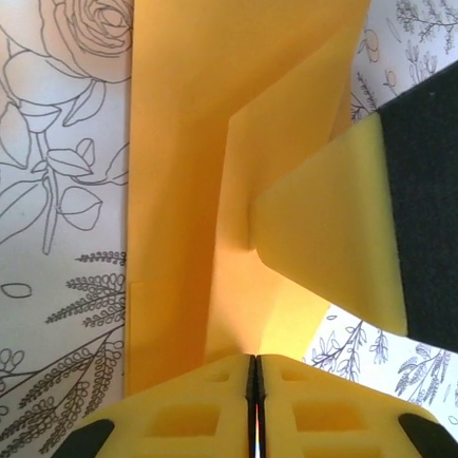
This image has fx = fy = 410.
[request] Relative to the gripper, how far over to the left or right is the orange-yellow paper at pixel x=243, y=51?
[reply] left by 0.4 cm
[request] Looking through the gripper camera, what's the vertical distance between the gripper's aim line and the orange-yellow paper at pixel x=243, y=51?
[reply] up by 6.4 cm
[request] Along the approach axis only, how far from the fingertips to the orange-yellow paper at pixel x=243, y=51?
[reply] 6.1 cm
